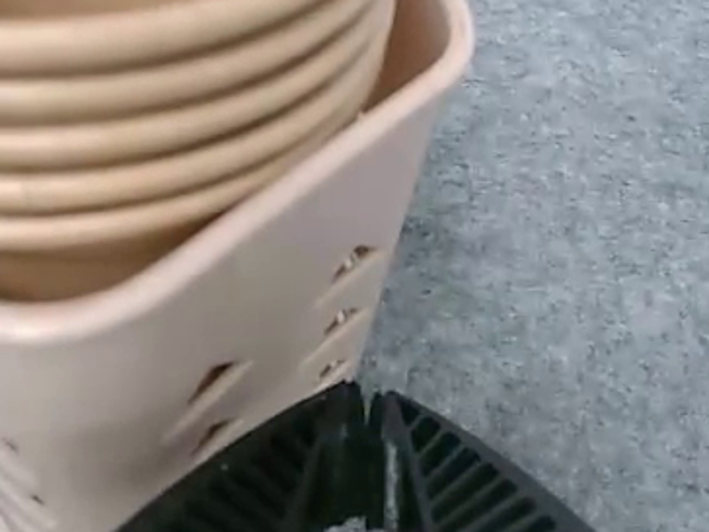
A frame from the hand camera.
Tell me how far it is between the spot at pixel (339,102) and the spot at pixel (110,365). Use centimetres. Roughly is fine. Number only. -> 4
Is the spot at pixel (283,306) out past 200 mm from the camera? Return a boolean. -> false
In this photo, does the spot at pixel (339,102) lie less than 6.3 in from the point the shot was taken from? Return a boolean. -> true
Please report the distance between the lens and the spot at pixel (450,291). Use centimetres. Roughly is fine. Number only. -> 28
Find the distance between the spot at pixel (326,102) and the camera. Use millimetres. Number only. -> 89
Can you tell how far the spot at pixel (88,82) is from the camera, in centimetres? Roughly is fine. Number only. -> 7
